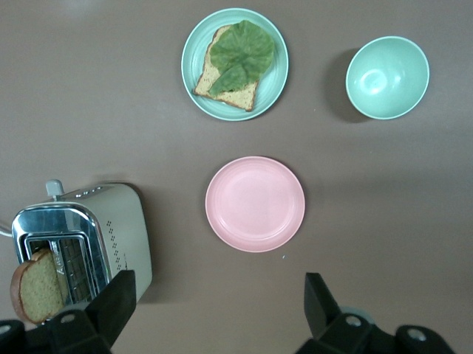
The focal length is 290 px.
Is the toaster at pixel 78,246 still farther away than 40cm along the line the tool tip is pointing? Answer yes or no. -> no
Which way is the toaster at pixel 78,246 from the fingertips, left or right, and how far, in centimetres? -> 25.0cm to the left
